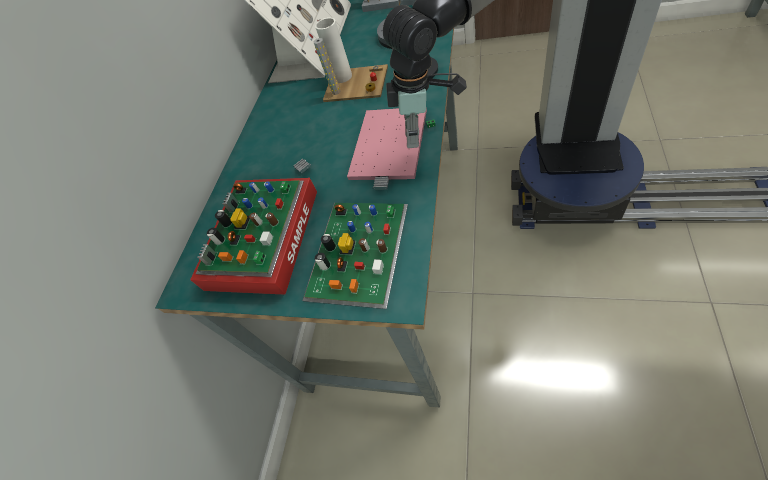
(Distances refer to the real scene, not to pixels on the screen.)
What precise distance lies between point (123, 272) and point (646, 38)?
5.025ft

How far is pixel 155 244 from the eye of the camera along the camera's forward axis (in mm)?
880

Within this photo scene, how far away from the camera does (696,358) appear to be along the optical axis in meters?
1.296

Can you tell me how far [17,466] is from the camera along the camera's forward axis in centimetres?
62.5

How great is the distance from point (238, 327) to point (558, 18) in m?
1.288

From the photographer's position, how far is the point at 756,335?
1296mm

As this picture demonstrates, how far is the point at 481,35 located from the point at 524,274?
1.682 m

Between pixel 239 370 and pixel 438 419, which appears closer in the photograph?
pixel 239 370

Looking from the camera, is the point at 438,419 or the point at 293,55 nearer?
the point at 293,55

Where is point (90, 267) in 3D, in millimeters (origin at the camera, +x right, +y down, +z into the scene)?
(-540, 51, 737)

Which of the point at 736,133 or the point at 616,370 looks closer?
the point at 616,370

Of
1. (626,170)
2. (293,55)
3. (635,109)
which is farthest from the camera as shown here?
(635,109)

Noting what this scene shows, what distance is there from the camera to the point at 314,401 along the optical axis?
148.1 centimetres

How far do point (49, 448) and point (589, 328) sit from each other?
1.489 metres

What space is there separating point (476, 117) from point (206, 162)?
153.3 cm

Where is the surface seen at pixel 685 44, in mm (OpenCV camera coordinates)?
(1594, -1034, 2119)

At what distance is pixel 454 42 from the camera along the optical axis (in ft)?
8.352

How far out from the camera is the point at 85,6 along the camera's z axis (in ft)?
2.379

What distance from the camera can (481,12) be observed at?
7.824ft

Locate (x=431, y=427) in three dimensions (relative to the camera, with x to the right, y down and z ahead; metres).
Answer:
(0.160, 0.631, 1.348)

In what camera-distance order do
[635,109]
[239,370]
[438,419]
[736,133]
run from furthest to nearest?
[635,109] > [736,133] > [438,419] > [239,370]

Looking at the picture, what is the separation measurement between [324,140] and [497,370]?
974mm

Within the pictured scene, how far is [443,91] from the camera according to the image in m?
1.059
